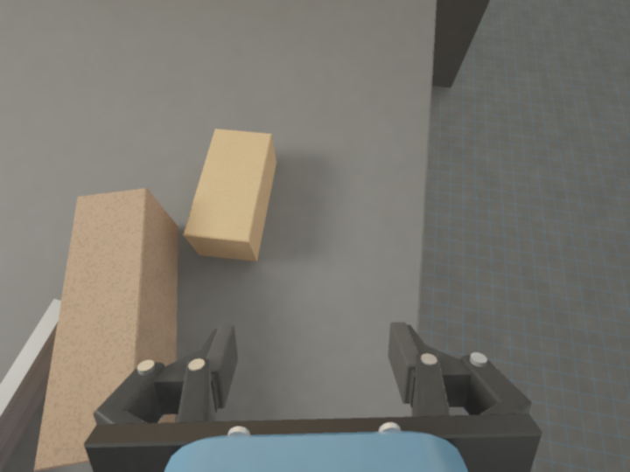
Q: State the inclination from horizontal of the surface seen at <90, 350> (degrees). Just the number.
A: 0
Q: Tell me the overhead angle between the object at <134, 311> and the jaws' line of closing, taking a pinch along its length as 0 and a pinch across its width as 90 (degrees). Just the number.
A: 83
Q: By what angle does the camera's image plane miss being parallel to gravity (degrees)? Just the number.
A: 65
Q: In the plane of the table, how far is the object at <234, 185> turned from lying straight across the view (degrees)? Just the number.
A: 84
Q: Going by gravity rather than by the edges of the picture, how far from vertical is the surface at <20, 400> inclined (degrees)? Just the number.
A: 0
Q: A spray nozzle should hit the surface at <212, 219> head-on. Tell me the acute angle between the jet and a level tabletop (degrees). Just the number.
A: 90
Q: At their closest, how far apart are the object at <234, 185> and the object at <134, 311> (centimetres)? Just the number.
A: 1.6
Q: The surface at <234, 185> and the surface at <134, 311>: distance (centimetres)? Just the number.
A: 10.0
